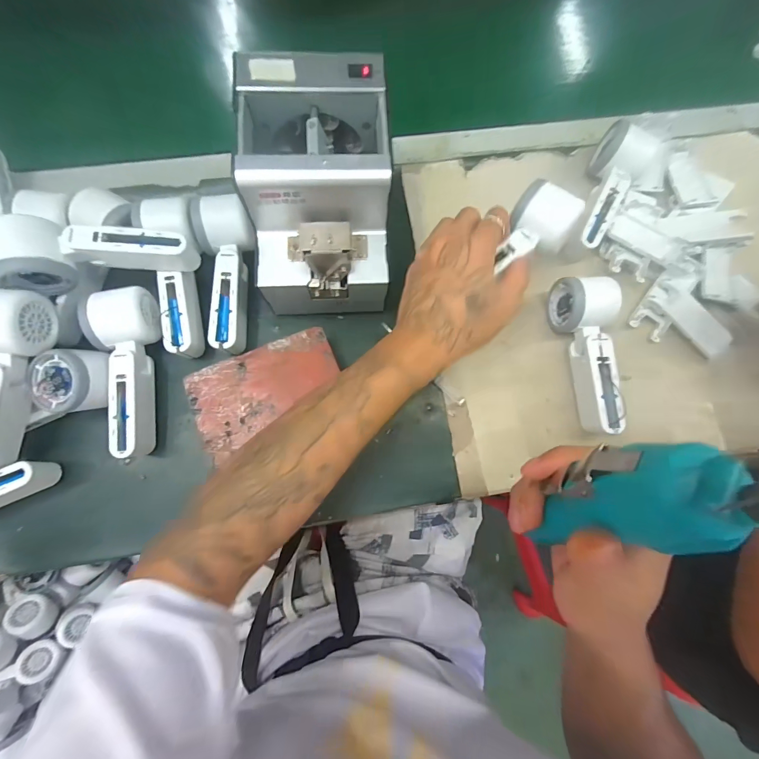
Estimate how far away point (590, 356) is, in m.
0.356
